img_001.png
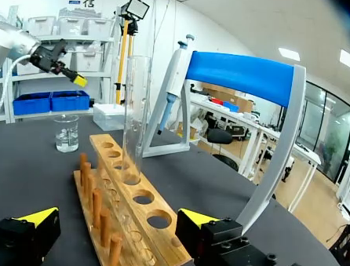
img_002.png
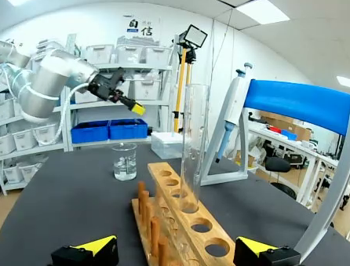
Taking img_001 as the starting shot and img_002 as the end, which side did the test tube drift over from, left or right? Left
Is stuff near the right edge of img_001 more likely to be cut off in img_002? Yes
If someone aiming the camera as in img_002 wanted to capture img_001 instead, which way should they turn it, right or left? Right
